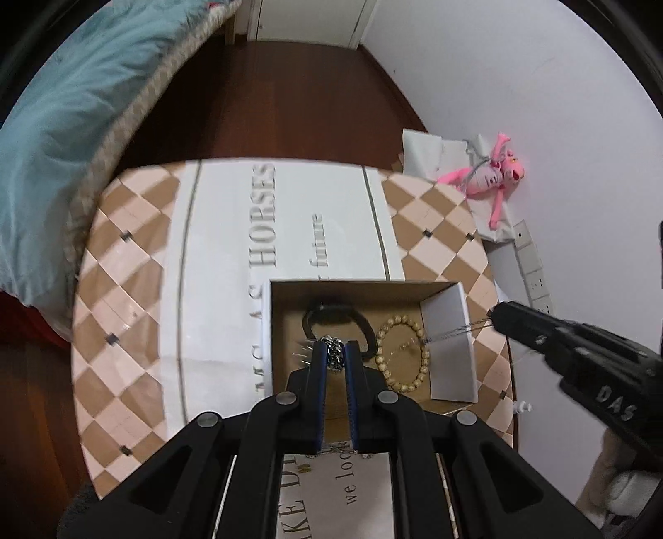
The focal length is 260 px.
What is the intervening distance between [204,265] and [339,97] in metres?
1.340

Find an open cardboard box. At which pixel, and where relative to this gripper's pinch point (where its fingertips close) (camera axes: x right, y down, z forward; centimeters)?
(449,331), offset (11.5, 1.5, 10.0)

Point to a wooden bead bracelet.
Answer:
(402, 358)

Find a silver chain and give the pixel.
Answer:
(335, 353)

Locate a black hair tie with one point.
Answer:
(333, 314)

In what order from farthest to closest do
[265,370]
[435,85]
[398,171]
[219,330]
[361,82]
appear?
[361,82] → [435,85] → [398,171] → [219,330] → [265,370]

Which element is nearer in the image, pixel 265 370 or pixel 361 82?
pixel 265 370

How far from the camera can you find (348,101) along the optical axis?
1.126 m

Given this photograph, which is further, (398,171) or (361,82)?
(361,82)

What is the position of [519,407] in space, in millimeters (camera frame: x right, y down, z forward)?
(632, 426, 611)

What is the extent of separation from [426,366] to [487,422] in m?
0.140

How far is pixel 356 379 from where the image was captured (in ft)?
0.295

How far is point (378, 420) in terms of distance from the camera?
0.072 metres

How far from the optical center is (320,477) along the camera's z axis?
0.195 meters

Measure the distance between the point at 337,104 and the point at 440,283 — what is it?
4.181 ft

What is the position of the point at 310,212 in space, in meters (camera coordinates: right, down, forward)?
(-0.027, -0.082, 0.289)

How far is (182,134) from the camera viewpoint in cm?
80.7

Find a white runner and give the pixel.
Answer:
(232, 231)

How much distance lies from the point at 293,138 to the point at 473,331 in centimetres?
98.0

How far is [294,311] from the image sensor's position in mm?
244

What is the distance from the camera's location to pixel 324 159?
926 mm

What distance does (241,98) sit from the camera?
0.957 metres

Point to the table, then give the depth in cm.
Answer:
[128, 331], 19.2 cm
